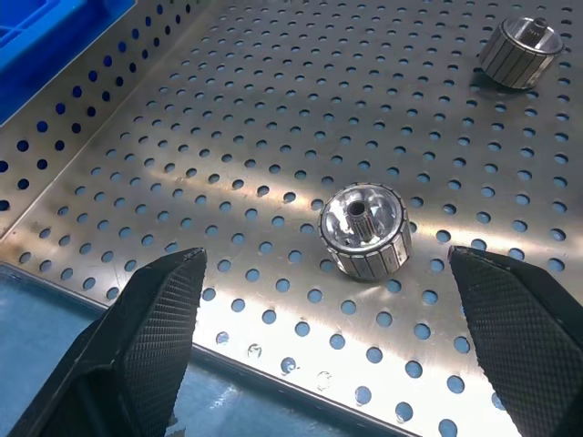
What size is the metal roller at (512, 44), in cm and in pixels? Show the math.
True size ~ 3.6 cm
Edges: (496, 30), (543, 71)
Size in the image = sqrt((543 - 496)**2 + (71 - 30)**2) = 62 px
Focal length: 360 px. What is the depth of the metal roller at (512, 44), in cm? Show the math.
Distance from the camera = focal length * true size / size in the image = 360 * 3.6 / 62 = 20.9 cm
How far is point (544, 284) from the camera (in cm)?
7.2
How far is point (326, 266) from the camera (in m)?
0.174
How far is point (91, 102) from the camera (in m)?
0.238
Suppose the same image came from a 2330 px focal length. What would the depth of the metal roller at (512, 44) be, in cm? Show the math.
Distance from the camera = focal length * true size / size in the image = 2330 * 3.6 / 62 = 135.3 cm
